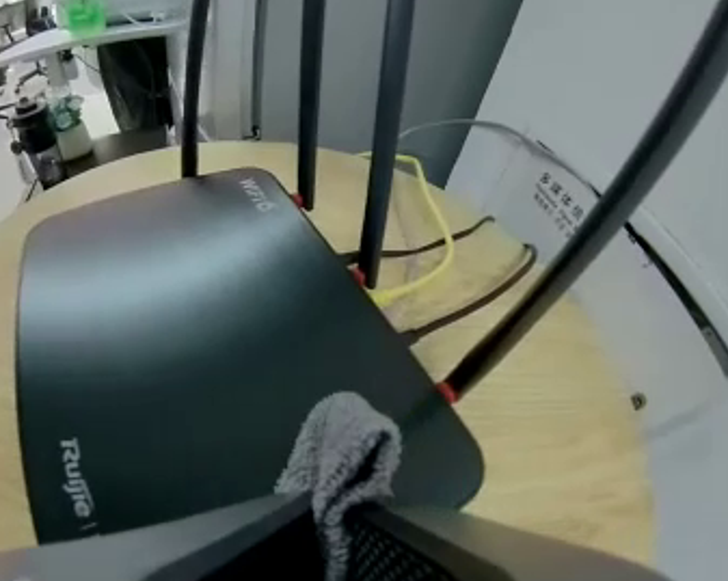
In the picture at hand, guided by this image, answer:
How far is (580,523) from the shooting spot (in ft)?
0.503

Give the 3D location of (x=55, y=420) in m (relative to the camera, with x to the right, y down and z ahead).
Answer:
(-0.120, 0.047, 0.088)

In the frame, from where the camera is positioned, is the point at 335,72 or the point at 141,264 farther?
the point at 335,72

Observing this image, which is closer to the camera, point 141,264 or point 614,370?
point 141,264

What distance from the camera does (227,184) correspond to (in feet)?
0.683

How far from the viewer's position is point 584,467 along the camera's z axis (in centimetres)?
18.0

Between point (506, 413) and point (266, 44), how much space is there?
44.8 centimetres

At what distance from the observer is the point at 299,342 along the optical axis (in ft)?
0.458

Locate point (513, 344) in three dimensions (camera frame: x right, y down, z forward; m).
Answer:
(0.058, 0.020, 0.121)

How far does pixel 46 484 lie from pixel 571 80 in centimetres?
48.0

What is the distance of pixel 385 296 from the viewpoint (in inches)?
8.42

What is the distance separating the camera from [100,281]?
0.134m

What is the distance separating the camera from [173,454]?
95 mm

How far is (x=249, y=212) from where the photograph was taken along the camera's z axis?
0.630 feet

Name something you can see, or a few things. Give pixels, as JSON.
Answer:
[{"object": "small grey knitted cloth", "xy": [338, 456]}]

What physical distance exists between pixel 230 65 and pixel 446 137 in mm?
434

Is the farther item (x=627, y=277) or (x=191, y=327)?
(x=627, y=277)

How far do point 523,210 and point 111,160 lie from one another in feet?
2.971
